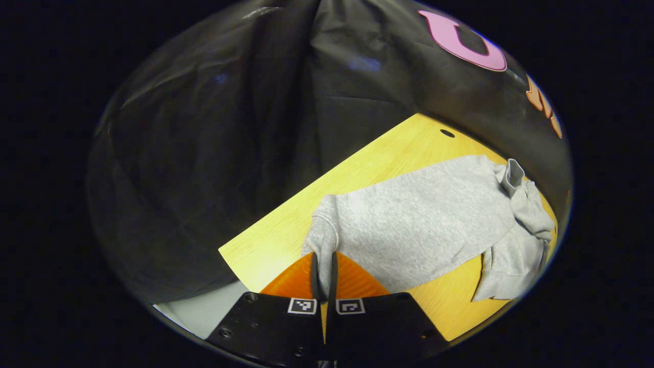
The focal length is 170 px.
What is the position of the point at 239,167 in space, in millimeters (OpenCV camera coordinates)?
(-250, -61, 418)

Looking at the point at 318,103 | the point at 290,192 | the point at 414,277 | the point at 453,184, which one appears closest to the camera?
the point at 414,277

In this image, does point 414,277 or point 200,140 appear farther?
point 200,140

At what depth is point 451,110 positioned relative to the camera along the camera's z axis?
38.7cm

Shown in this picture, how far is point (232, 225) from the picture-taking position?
1.611 feet

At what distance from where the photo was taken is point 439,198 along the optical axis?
197 mm

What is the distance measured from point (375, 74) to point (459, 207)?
53.6 cm

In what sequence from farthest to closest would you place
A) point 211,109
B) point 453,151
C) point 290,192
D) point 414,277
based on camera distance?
point 290,192 → point 453,151 → point 211,109 → point 414,277

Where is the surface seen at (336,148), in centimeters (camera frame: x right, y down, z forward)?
(4.5, -18.6, 70.3)

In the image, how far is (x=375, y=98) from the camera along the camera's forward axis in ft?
1.642

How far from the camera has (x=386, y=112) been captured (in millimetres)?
530

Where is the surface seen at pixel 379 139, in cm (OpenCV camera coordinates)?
(12.0, -12.1, 34.5)

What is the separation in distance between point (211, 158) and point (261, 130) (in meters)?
0.171

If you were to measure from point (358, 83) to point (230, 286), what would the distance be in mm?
1459

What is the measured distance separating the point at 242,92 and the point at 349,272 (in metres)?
0.434

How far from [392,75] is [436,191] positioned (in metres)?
0.494

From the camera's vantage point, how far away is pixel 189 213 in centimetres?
34.0

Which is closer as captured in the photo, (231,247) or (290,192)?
(231,247)

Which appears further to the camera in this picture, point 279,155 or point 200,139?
point 279,155

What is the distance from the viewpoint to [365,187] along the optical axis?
221 mm

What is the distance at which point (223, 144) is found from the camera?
33.7 centimetres

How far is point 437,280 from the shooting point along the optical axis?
4.65 inches

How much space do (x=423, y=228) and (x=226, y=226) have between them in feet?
1.844
